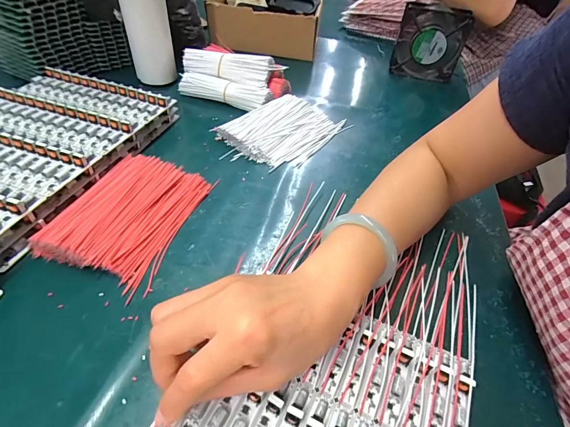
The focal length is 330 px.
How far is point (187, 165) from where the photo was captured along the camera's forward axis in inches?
15.87

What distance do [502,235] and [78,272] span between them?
0.432 metres

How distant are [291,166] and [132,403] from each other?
30.2cm

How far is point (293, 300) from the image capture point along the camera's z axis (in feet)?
0.678

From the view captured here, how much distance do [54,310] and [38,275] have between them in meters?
0.042

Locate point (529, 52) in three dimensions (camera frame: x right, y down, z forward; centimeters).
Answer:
(18.6, -12.3, 24.4)

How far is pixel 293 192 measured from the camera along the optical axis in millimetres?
393

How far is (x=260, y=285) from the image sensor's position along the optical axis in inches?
8.25

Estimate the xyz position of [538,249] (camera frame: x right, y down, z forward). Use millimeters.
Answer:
(180, 26, 228)

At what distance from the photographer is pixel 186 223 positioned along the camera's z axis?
349 millimetres

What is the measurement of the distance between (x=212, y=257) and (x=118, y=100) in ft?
0.888

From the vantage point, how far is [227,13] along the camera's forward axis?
1.940 feet

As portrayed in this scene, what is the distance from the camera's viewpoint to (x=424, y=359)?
0.807ft

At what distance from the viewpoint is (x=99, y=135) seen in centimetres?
38.5

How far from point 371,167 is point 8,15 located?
1.707 ft

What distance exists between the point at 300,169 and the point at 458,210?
0.197 metres

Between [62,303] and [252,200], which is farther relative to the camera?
[252,200]

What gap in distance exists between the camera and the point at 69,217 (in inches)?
12.41

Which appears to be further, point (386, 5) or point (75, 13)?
point (386, 5)

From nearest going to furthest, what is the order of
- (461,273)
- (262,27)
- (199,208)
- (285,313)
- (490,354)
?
(285,313)
(490,354)
(461,273)
(199,208)
(262,27)

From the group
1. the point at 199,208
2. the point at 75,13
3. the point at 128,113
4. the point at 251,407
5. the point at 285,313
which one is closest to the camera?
the point at 285,313

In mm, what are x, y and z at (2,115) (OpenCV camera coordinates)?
(-332, -115, 397)

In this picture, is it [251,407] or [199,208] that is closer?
[251,407]
